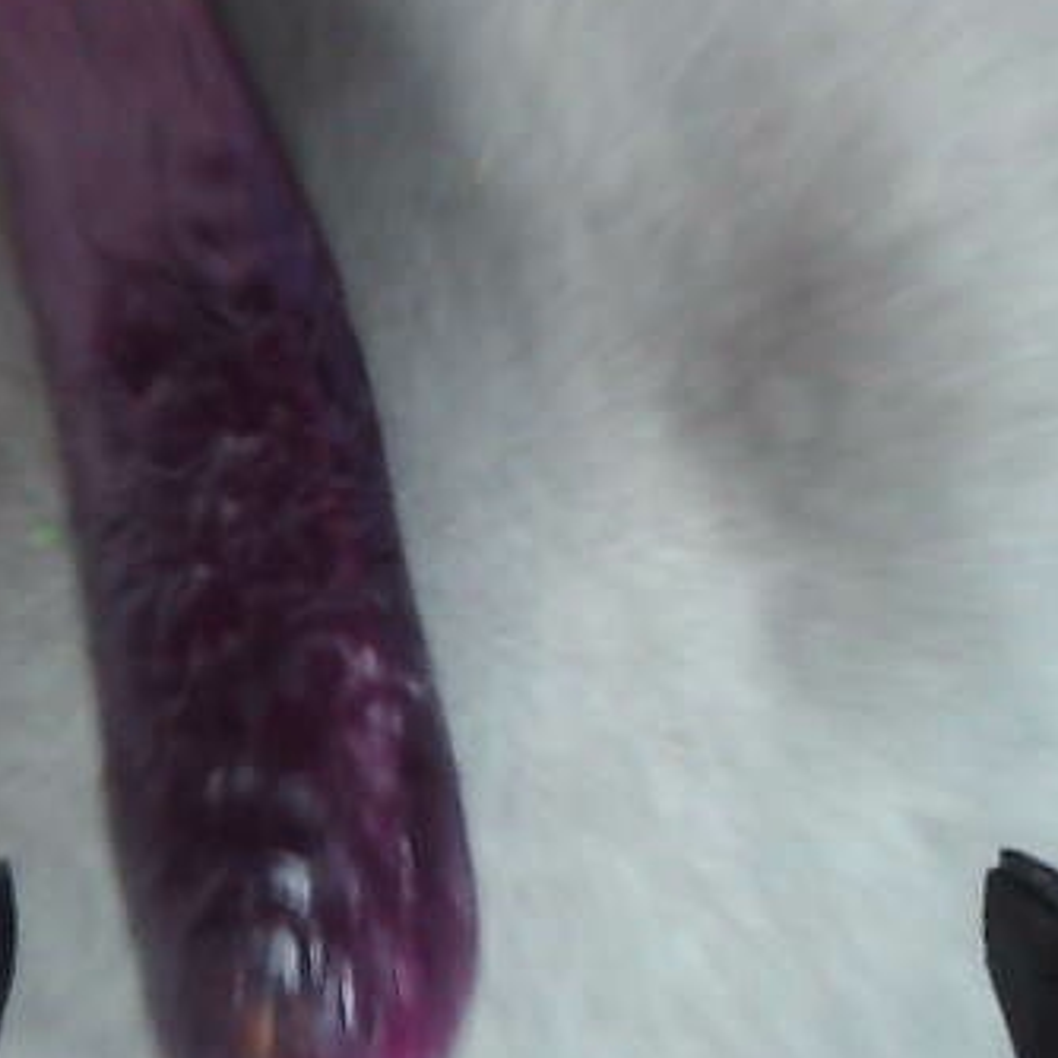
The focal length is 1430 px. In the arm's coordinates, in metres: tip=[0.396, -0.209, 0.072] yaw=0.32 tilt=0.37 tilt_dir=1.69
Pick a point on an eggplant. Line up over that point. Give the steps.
Eggplant: pixel (286, 834)
Where the gripper would land: (480, 844)
Gap right in the image ≈ -0.022 m
Gap up in the image ≈ 0.003 m
Image right, in the arm's axes = (cos(yaw), sin(yaw)) = (cos(0.32), sin(0.32)) = (0.949, 0.315)
Image up, in the arm's axes = (-sin(yaw), cos(yaw)) = (-0.315, 0.949)
Move = gap right × image right + gap up × image up = -0.022 × (0.949, 0.315) + 0.003 × (-0.315, 0.949) = (-0.022, -0.004) m
Target = tip + move = (0.396, -0.209) + (-0.022, -0.004) = (0.374, -0.213) m
Length of the move = √((-0.022)² + (-0.004)²) = 0.022 m
Already lined up (within 0.02 m)? 0.022 ≥ 0.02, so no
